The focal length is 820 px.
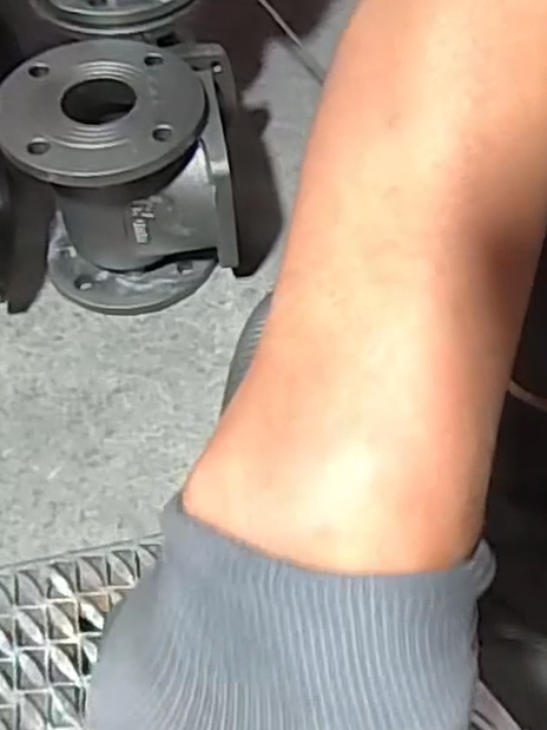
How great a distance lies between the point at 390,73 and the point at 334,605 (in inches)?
5.09

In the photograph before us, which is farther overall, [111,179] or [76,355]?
[76,355]

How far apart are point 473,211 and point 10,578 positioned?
396 millimetres

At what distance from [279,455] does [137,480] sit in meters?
0.575

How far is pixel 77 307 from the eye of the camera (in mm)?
823

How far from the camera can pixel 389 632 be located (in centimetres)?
17.0

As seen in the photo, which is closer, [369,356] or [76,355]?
[369,356]

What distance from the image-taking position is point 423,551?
0.169 meters

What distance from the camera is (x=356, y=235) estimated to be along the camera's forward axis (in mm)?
195

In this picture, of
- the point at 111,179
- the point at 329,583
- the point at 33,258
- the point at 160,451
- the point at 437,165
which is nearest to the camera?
the point at 329,583

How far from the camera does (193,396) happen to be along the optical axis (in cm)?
77.4

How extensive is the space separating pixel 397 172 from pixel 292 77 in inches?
33.46

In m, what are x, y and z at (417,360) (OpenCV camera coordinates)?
(0.032, -0.001, 0.178)

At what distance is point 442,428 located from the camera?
17.6cm

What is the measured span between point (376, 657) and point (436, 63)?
13.8 centimetres

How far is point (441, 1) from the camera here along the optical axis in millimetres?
200

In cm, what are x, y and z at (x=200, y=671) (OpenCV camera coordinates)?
(-1.5, 6.5, 18.5)

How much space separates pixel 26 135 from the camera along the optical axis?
67.7 centimetres

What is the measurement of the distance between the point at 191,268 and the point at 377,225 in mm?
650

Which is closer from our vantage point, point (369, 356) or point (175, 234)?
point (369, 356)

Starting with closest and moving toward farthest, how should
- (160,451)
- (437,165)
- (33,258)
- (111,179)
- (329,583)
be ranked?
(329,583)
(437,165)
(111,179)
(160,451)
(33,258)

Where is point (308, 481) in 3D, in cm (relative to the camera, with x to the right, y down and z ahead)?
(0.8, 2.4, 17.3)

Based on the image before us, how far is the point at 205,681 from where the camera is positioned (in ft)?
0.604
